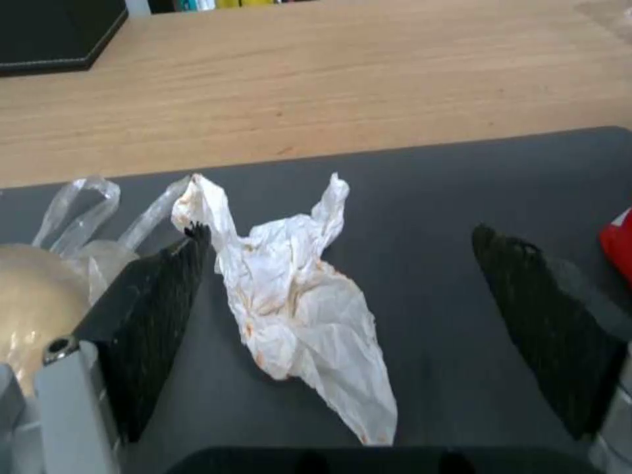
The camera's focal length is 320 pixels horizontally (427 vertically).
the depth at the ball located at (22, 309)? About 0.098 meters
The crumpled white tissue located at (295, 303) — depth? About 0.131 meters
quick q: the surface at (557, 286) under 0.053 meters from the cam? No
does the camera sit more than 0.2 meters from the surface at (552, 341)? No
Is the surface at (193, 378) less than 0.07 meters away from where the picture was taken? No
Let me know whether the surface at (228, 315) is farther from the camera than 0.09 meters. Yes
